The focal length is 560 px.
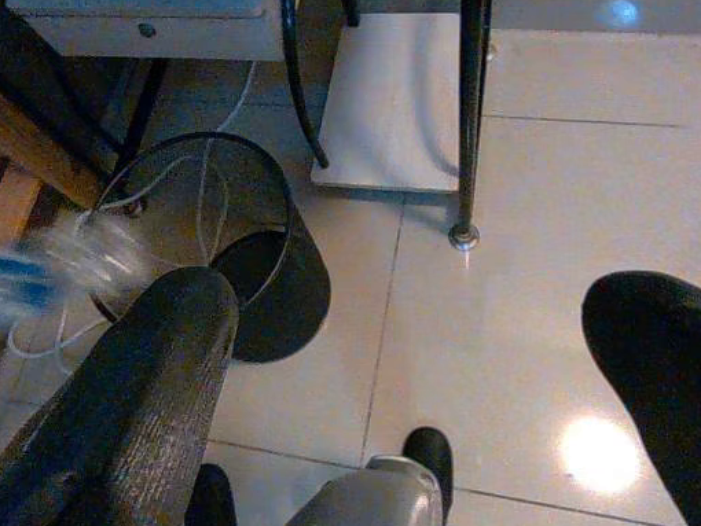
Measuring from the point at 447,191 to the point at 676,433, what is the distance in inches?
27.37

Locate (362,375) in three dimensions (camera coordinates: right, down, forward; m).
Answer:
(0.016, 0.153, 0.763)

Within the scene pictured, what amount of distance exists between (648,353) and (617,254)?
730 millimetres

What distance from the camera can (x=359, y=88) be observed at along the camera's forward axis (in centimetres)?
83.2

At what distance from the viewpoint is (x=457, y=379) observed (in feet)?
2.396

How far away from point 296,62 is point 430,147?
231 mm

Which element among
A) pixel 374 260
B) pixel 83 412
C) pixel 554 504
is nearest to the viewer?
pixel 83 412

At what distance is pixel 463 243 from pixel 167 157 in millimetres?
411

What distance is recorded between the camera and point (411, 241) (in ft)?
2.654

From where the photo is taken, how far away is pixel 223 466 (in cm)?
77.4

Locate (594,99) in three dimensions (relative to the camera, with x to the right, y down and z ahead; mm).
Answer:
(368, -247, 814)

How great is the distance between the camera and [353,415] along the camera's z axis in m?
0.748

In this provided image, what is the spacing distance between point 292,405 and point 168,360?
2.381 ft

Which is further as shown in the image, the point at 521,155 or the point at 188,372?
the point at 521,155

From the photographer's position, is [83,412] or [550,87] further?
[550,87]

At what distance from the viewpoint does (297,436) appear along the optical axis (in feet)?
2.493

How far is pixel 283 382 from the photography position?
0.788 m

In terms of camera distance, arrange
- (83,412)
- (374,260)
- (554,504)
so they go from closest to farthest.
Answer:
(83,412), (554,504), (374,260)

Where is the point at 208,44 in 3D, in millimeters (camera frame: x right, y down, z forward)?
(-162, -250, 629)

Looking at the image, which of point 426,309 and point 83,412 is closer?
point 83,412

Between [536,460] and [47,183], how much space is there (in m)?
0.814

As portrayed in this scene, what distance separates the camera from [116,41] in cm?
65.6

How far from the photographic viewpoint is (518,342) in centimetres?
72.7
